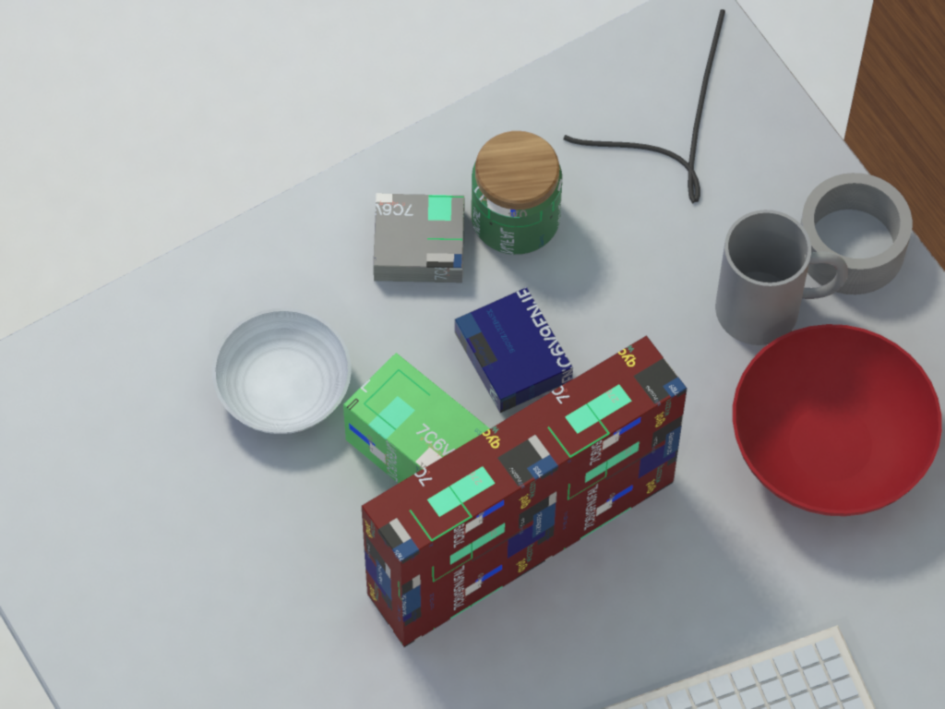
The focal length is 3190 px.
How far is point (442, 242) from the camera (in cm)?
281.1
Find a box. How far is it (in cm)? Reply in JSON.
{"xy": [513, 350], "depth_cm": 276.6}
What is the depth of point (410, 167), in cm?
287.8
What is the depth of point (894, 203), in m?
2.81
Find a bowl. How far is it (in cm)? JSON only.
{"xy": [836, 419], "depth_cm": 276.2}
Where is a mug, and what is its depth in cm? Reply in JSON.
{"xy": [768, 276], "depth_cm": 282.5}
